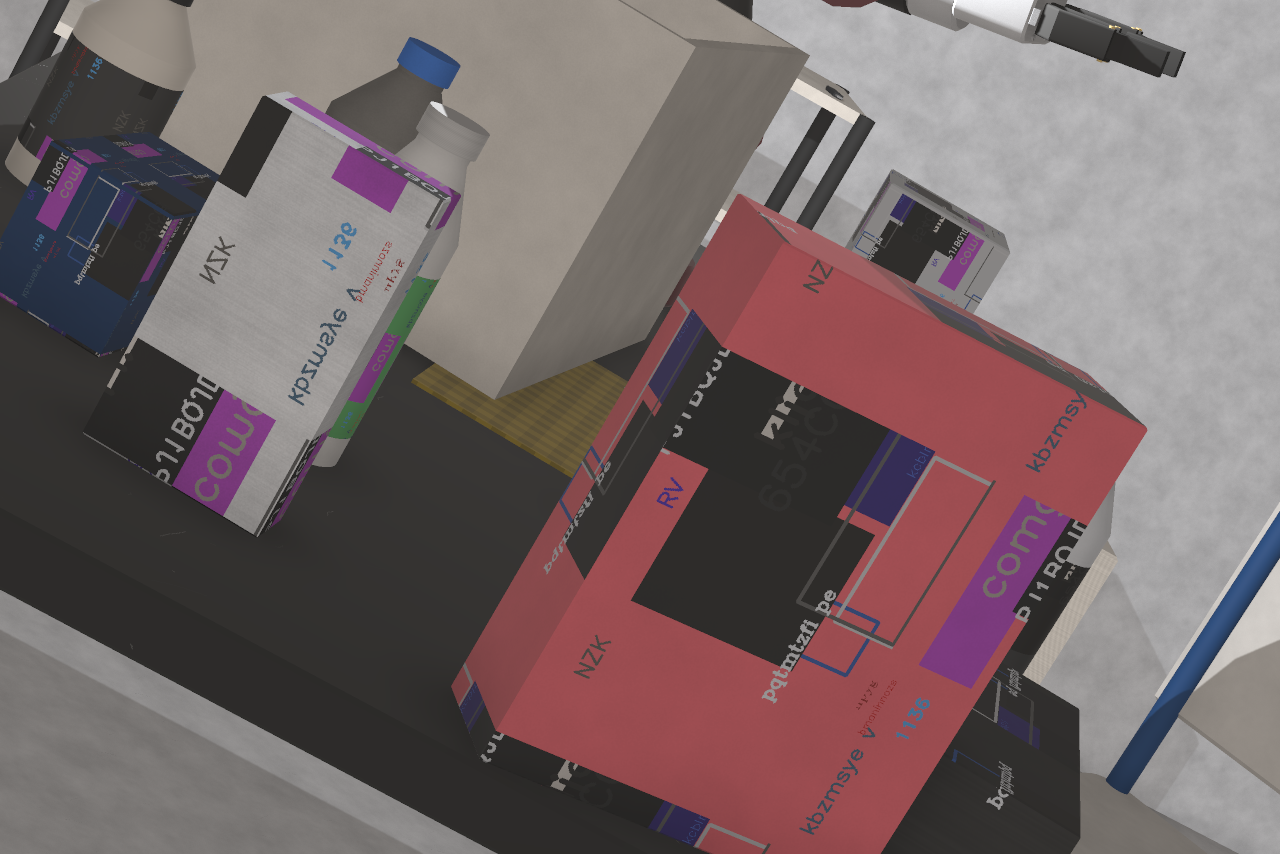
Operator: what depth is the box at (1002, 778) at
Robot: Roughly 3.6 feet.
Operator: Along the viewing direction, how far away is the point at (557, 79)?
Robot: Roughly 4.9 feet.
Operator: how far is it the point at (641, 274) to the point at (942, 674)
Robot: Roughly 2.3 feet.
